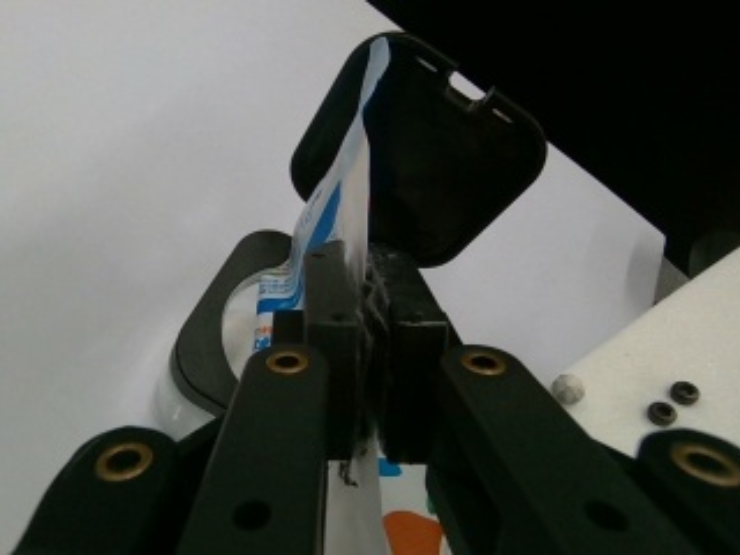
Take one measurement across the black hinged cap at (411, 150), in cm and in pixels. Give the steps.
True span ≈ 7.1 cm
Opposite edges: (327, 97), (502, 208)
Span in pixels = sqrt((502 - 327)^2 + (208 - 97)^2) = 207 px
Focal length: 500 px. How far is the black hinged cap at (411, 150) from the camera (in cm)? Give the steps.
Depth = focal length * true span / span in pixels = 500 * 7.1 / 207 = 17.1 cm
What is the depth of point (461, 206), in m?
0.176
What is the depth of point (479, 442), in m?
0.062
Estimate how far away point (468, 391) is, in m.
0.069
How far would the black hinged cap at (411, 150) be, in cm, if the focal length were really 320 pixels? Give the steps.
Depth = focal length * true span / span in pixels = 320 * 7.1 / 207 = 11.0 cm
